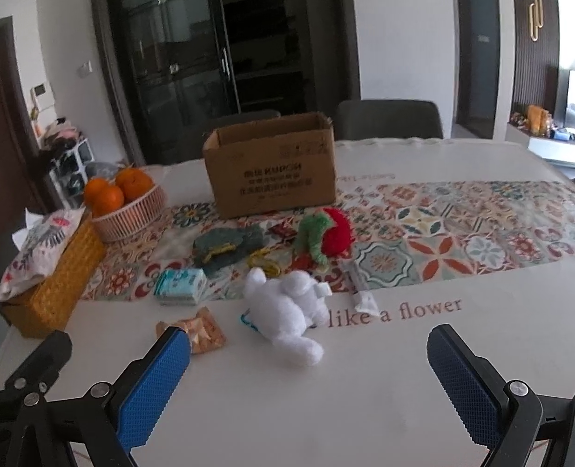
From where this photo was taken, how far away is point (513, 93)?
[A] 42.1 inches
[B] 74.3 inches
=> B
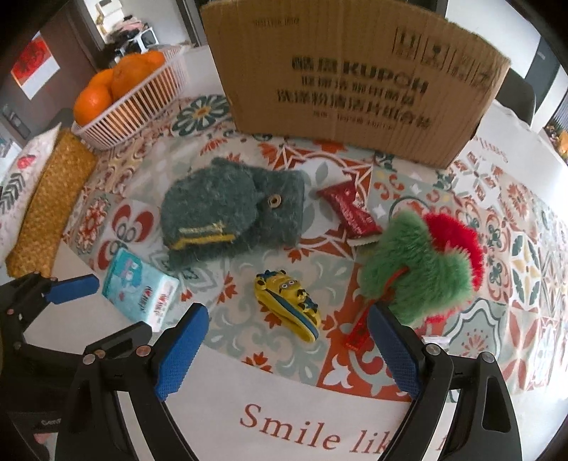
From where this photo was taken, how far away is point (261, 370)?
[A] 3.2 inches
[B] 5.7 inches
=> B
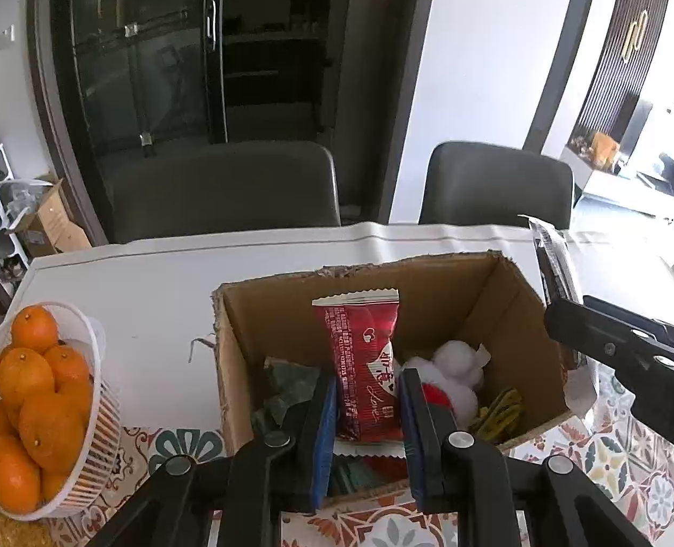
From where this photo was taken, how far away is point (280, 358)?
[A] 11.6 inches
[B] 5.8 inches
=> A
